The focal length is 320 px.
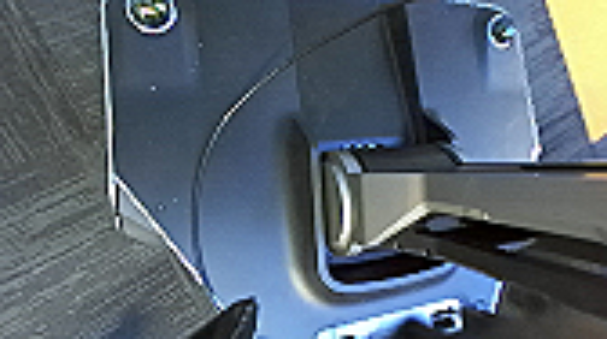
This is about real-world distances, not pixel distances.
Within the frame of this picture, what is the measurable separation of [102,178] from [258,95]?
0.38 metres

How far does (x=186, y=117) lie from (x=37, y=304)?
1.607 feet

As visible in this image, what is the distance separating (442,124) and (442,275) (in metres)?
0.23

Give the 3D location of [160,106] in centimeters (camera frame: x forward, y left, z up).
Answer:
(36.9, 15.8, 8.3)

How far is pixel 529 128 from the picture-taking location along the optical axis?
1.832 feet

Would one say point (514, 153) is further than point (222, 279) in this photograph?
Yes

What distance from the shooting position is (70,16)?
54.7 cm

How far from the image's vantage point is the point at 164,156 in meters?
0.37

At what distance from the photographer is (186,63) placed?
382 millimetres

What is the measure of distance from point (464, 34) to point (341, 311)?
1.514ft

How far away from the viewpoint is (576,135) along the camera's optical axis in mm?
1011

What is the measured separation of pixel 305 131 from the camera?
42.8cm

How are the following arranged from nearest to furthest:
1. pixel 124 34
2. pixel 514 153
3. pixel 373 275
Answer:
pixel 124 34, pixel 373 275, pixel 514 153

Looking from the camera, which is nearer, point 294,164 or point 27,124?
point 294,164

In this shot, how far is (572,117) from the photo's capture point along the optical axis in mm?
1010

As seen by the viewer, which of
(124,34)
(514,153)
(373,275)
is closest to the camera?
(124,34)

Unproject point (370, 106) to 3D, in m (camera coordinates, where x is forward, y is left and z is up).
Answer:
(0.478, -0.105, 0.107)

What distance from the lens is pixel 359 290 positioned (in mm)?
423

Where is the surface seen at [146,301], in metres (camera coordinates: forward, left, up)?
(0.640, 0.303, -0.244)

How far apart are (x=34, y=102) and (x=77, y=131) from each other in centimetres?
7.7

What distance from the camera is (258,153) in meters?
0.41

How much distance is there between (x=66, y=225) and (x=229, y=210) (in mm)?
388

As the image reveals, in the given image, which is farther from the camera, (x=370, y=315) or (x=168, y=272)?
(x=168, y=272)
